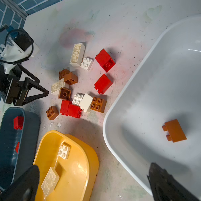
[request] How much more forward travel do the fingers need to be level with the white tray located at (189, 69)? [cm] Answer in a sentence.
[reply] Along the gripper's pointing direction, the white tray located at (189, 69) lies ahead of the fingertips by 15.7 cm.
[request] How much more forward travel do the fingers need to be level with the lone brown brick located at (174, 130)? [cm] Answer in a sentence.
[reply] Along the gripper's pointing direction, the lone brown brick located at (174, 130) lies ahead of the fingertips by 8.6 cm.
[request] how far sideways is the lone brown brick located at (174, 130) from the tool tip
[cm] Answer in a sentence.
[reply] Seen from the wrist camera, the lone brown brick located at (174, 130) is offset from the fingertips by 13.7 cm right.
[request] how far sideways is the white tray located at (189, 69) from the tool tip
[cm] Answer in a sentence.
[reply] Relative to the jaws, the side-to-side position of the white tray located at (189, 69) is 18.8 cm right.
